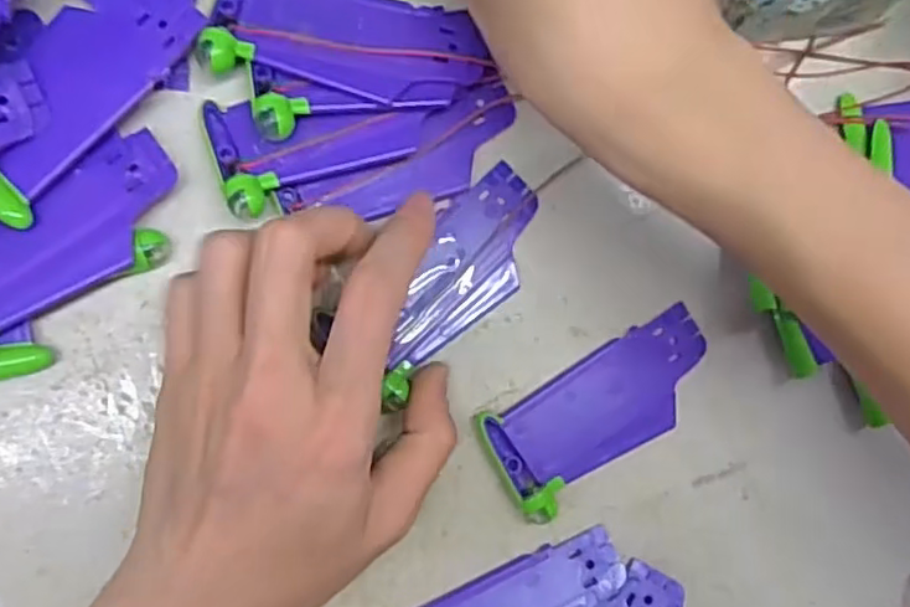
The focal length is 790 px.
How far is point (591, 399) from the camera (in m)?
0.278
